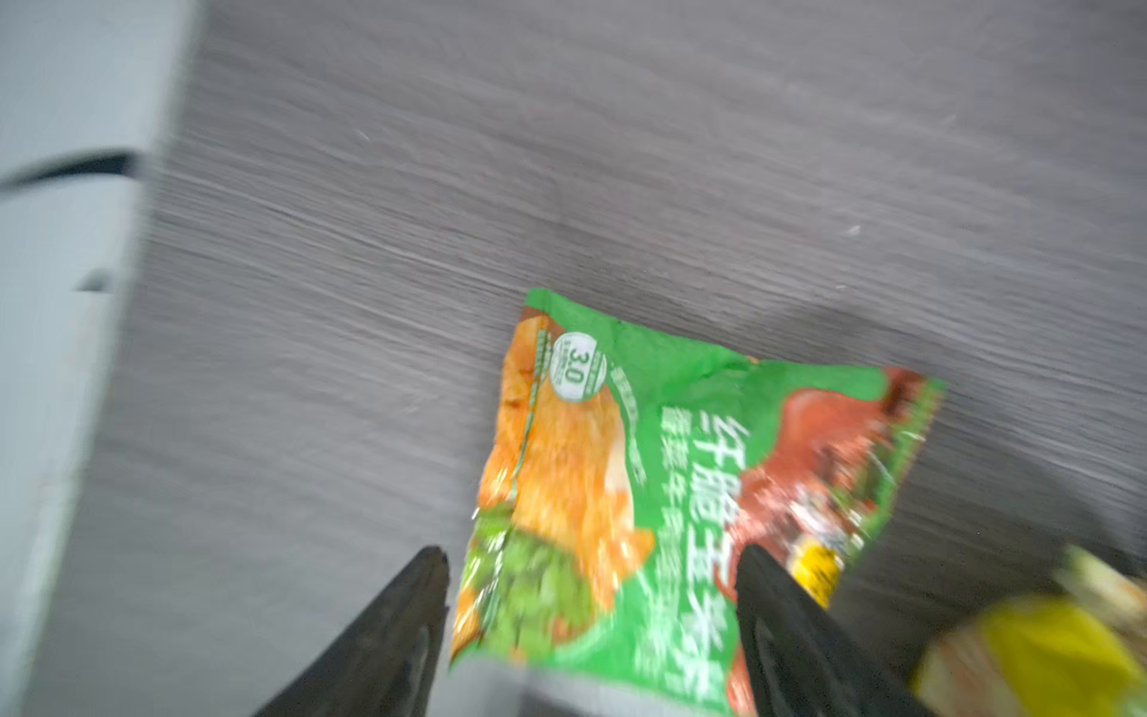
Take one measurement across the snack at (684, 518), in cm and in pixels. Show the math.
Physical span ≈ 12.6 cm
Opposite edges: (482, 473), (854, 556)
Span in pixels = √((854 - 482)² + (556 - 473)²) = 381 px
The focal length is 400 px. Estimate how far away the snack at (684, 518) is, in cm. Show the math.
Distance = focal length × physical span / span in pixels = 400 × 12.6 / 381 = 13.2 cm
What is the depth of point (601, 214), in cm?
16.1
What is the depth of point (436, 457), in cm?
16.2
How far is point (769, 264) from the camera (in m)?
0.161
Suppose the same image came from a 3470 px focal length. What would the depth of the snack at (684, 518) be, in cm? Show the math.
Distance = focal length × physical span / span in pixels = 3470 × 12.6 / 381 = 114.8 cm
